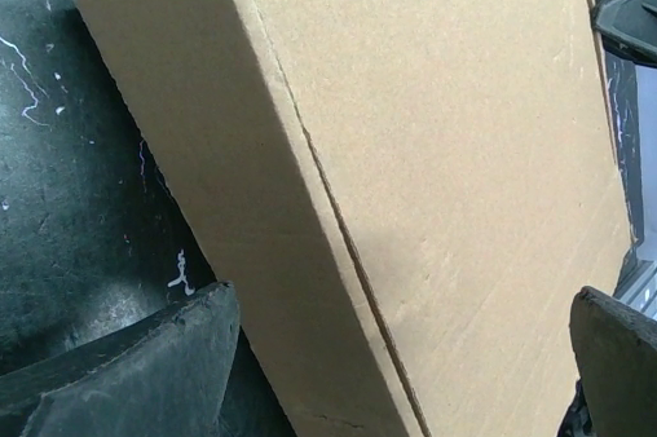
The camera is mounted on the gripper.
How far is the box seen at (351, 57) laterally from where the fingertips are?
left by 0.014 m
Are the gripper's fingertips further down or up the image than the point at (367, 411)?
up
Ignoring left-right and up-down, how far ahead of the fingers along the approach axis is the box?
around 0.049 m
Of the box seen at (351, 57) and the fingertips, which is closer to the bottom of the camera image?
the fingertips
